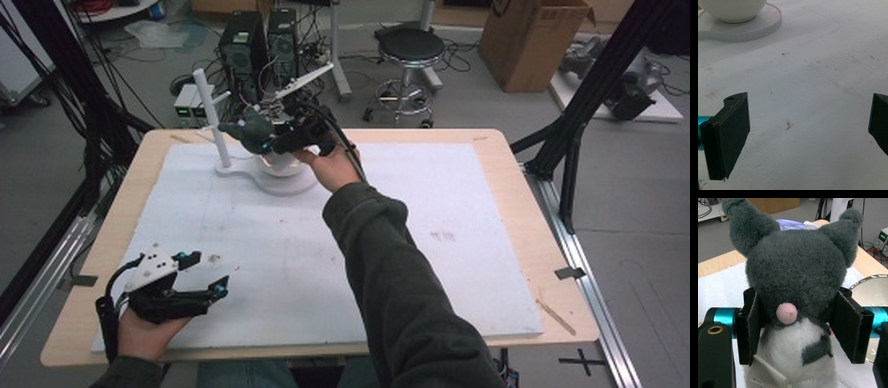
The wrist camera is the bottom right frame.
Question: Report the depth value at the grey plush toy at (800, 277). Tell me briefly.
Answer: Close to 2.8 inches.

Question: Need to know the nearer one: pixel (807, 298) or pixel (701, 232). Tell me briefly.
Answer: It looks like pixel (807, 298) is nearer.

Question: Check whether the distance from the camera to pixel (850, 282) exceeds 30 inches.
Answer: No

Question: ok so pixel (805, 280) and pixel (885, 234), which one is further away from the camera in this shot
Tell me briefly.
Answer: That's pixel (885, 234).

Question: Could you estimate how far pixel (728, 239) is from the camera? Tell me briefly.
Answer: Roughly 59.8 inches.

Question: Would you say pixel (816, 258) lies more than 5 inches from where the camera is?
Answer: No

